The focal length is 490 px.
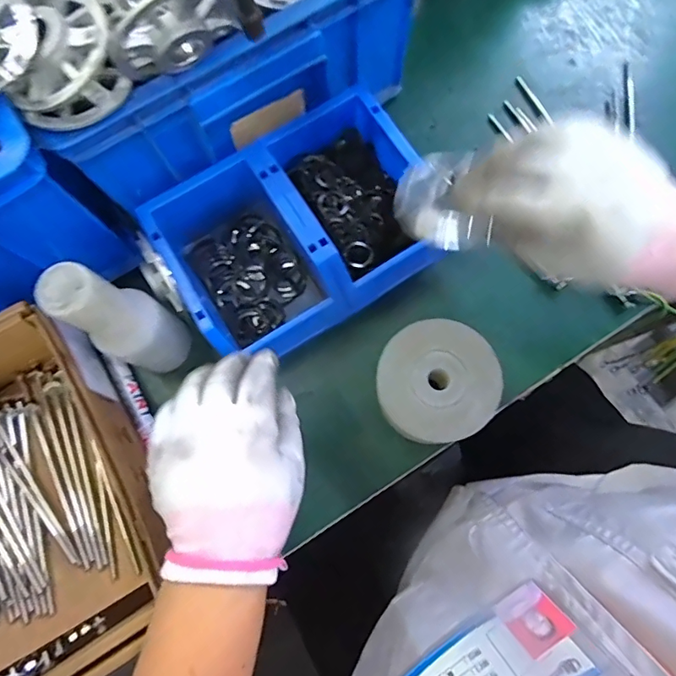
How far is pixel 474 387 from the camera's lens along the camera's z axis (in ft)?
1.13

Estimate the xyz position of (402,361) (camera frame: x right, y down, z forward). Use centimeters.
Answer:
(4.7, 1.7, 35.4)

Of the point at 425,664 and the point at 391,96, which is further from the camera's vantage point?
the point at 391,96

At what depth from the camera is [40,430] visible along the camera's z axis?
0.39 metres

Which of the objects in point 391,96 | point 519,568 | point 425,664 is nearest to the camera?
point 425,664

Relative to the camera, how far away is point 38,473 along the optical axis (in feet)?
1.22

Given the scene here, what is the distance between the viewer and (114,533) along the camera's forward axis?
0.36 metres

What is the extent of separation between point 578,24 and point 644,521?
475 millimetres

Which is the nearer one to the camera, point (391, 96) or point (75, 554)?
point (75, 554)

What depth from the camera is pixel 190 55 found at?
0.30 meters

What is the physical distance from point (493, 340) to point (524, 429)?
0.16 m

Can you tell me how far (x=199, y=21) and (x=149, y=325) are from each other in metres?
0.20

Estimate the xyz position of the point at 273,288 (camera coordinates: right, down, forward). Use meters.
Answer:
(-0.057, -0.044, 0.434)

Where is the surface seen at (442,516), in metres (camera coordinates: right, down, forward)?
(0.096, 0.163, 0.450)

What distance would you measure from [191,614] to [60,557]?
15.9cm

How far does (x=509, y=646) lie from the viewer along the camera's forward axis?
0.771ft

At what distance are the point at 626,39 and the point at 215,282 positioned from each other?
0.47 m

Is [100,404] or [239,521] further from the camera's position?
[100,404]

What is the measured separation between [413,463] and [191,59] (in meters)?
0.32

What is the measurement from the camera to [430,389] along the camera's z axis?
0.35 metres

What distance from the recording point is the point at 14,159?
288mm

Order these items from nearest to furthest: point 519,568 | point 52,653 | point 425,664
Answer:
1. point 425,664
2. point 519,568
3. point 52,653

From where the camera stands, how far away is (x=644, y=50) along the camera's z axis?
0.46 meters
